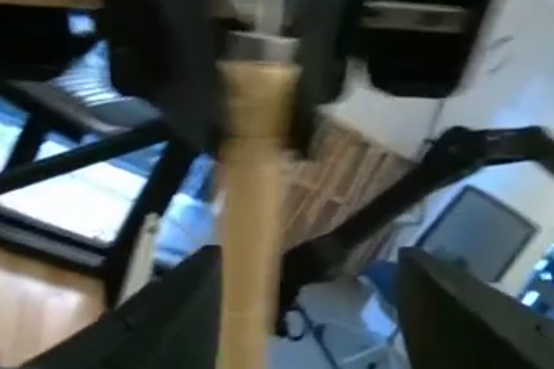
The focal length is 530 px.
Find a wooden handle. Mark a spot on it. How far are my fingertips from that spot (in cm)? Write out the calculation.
Where the fingertips would meet: at (308, 269), depth: about 11.0 cm
Wooden handle: at (259, 82), depth: about 11.8 cm
Forward = object depth - fingertip depth = 11.8 - 11.0 = 0.8 cm
Right of the fingertips: about -1.0 cm
Down from the fingertips: about -4.0 cm
Total distance = sqrt(forward^2 + right^2 + down^2) = sqrt(0.8^2 + (-1.0)^2 + (-4.0)^2) = 4.2 cm
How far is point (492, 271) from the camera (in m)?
2.66
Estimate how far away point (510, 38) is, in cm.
301.5
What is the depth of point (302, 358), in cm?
261.2
